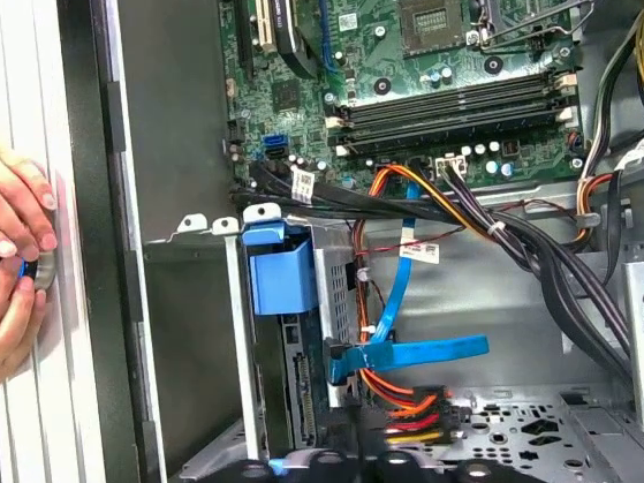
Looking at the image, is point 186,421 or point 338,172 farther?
point 338,172

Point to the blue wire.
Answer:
(396, 289)

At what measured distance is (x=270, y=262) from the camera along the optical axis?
7.73 inches

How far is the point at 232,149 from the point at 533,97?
0.21 m

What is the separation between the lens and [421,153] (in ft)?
1.02

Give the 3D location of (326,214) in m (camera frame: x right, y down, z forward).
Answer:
(0.003, -0.016, 0.273)

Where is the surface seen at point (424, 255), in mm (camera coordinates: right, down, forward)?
(62, 8, 274)

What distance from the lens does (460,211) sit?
25.8 centimetres

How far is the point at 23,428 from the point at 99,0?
0.41 metres

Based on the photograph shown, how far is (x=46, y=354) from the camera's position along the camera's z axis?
42.6cm

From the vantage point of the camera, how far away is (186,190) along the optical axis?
0.894 feet

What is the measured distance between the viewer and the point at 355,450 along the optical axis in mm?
124

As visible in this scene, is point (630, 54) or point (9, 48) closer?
point (630, 54)

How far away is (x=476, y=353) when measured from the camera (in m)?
0.18

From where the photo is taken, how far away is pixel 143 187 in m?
0.22

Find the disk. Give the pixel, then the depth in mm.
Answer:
(302, 375), 198 mm

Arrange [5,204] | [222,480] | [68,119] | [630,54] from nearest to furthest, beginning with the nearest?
1. [222,480]
2. [68,119]
3. [630,54]
4. [5,204]

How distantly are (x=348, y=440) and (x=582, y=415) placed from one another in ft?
0.69

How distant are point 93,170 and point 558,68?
11.03 inches
